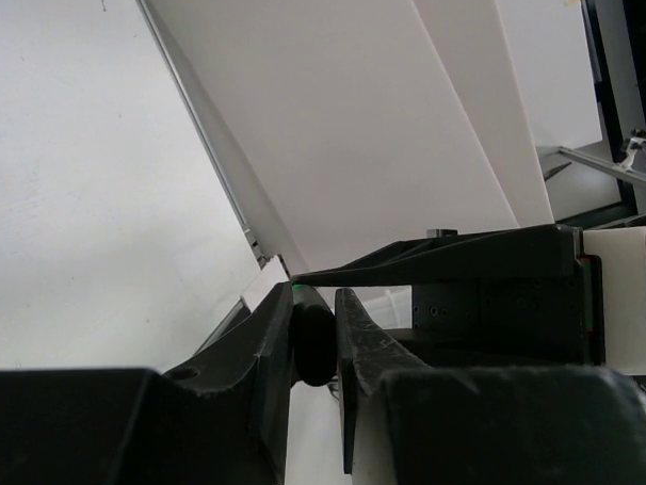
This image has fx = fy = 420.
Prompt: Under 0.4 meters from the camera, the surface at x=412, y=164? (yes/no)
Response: no

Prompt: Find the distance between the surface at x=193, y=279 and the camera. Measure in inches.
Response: 22.7 inches

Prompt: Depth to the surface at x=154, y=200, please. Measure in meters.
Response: 0.548 meters

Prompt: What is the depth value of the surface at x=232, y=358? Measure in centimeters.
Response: 8.3 centimeters

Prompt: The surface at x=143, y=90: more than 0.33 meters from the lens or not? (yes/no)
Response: yes

